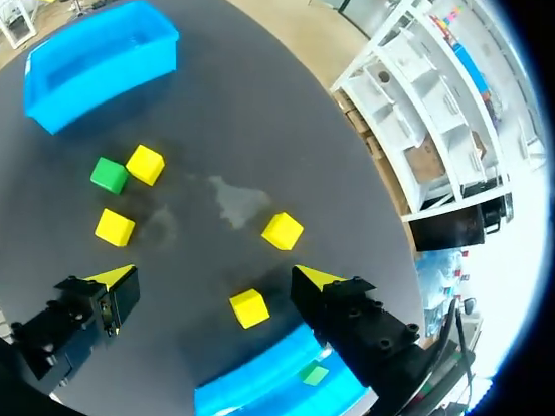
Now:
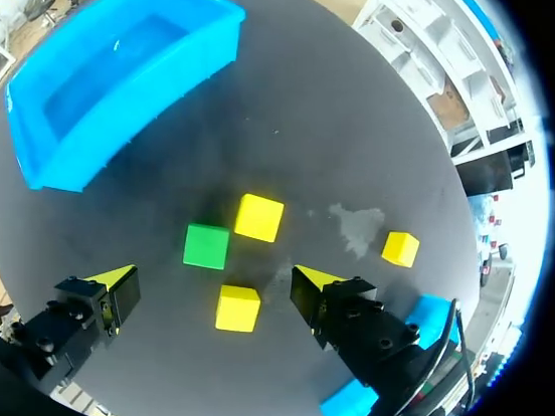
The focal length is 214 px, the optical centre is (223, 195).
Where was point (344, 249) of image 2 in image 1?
[218, 216]
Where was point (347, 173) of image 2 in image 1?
[235, 156]
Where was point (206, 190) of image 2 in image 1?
[125, 146]
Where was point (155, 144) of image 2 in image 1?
[107, 113]
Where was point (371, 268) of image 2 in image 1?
[248, 243]
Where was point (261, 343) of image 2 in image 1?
hidden
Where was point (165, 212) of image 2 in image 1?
[97, 155]
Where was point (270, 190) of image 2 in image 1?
[167, 154]
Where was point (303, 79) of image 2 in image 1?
[224, 87]
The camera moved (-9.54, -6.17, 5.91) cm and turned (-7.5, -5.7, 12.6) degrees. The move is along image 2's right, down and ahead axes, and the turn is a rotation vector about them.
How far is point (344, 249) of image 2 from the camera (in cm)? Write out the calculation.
In image 1: (218, 216)
Lens distortion: too large to triangulate
Estimated depth ~ 17.3 cm
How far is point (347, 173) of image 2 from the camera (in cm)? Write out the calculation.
In image 1: (235, 156)
Lens distortion: too large to triangulate
Estimated depth ~ 18.0 cm
